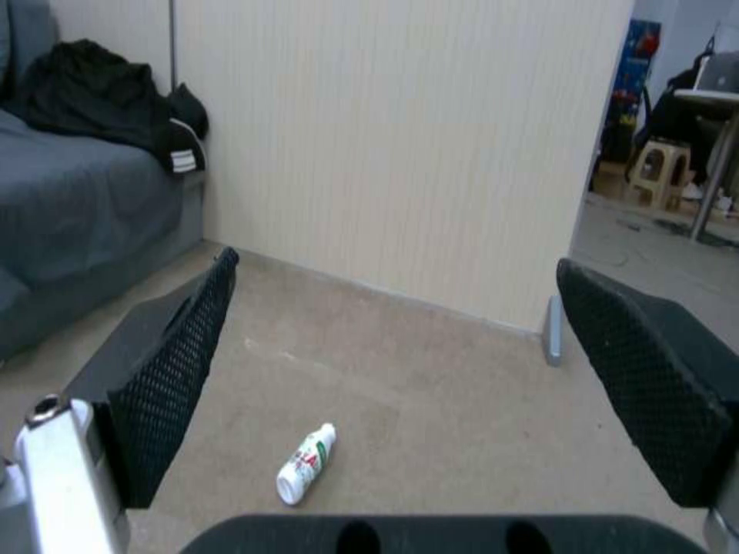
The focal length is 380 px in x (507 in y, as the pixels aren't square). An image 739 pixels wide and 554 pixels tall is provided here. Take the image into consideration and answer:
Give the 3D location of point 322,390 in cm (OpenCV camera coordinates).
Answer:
(-11.1, 19.0, 85.6)

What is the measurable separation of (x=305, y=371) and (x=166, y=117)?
775mm

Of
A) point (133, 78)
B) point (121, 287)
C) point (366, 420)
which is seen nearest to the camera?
point (366, 420)

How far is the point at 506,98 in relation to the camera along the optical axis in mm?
1068

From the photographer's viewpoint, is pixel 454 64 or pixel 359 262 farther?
pixel 359 262

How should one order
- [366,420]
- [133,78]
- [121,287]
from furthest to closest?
[133,78], [121,287], [366,420]

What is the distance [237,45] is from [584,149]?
1059 millimetres

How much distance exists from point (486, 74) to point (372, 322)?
2.026ft

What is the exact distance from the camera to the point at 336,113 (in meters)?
1.17

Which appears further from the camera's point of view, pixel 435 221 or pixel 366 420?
pixel 435 221

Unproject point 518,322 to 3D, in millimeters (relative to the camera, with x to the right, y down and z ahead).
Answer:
(470, 107, 1219)

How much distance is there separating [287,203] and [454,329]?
627 millimetres

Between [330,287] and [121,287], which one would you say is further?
[330,287]

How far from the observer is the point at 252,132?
1240 millimetres

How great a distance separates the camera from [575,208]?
1103mm

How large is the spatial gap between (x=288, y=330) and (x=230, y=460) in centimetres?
37.4

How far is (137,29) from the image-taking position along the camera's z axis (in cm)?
122.3

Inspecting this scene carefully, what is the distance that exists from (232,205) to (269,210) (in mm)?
141

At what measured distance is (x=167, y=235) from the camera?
3.814 feet

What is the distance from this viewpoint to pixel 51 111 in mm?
1045

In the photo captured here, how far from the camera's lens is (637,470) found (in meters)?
0.80

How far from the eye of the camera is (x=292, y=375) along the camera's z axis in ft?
2.88

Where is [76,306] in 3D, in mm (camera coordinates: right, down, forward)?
(-711, 52, 906)
